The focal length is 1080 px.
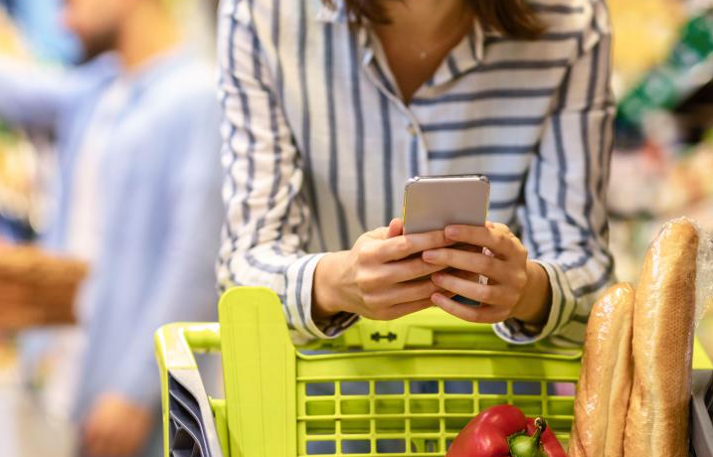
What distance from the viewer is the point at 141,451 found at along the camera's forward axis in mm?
3578

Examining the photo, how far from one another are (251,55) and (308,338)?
0.41 meters

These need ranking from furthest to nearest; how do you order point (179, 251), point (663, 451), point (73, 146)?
point (73, 146)
point (179, 251)
point (663, 451)

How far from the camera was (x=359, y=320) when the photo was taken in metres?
1.30

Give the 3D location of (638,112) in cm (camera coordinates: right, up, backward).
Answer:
(115, 47, -442)

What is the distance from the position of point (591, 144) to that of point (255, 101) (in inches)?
17.9

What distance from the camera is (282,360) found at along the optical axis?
1.20m

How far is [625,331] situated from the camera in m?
1.13

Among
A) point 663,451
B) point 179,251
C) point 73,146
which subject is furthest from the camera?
point 73,146

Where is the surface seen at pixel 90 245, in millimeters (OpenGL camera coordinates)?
(-1058, -69, -4253)

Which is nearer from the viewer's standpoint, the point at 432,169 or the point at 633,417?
the point at 633,417

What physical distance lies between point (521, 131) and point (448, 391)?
386mm

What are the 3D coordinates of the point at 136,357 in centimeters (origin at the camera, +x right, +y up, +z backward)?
(-73, -43, -355)

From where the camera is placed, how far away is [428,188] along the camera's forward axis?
3.33 feet

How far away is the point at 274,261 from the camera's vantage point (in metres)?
1.30

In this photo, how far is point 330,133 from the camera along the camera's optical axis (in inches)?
57.2

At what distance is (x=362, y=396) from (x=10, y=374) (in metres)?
3.89

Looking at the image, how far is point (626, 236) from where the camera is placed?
476 cm

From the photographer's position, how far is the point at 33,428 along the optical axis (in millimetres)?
2759

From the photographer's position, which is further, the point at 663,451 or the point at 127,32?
the point at 127,32

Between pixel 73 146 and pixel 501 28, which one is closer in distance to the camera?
pixel 501 28

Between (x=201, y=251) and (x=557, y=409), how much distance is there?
7.83 ft

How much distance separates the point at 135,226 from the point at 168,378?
281cm
